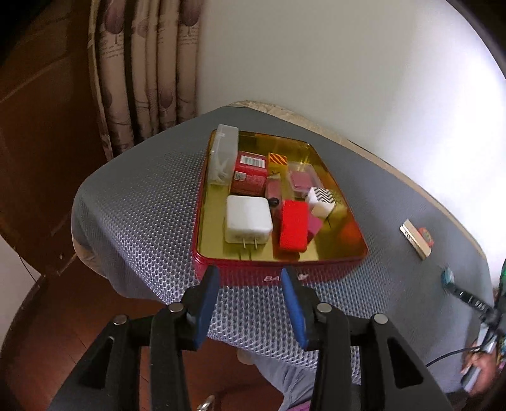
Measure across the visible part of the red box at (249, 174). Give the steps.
True size ≈ 4.2 cm
Endpoints: (234, 171), (266, 178)
Size in the image = √((266 - 234)² + (178 - 171)²) = 33 px
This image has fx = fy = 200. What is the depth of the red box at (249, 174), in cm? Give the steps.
Depth = focal length × true size / size in the image = 200 × 4.2 / 33 = 25.5 cm
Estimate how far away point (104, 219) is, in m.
0.216
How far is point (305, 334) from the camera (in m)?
0.065
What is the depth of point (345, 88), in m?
0.428
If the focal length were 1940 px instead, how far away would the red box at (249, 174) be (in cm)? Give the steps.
Depth = focal length × true size / size in the image = 1940 × 4.2 / 33 = 246.9 cm
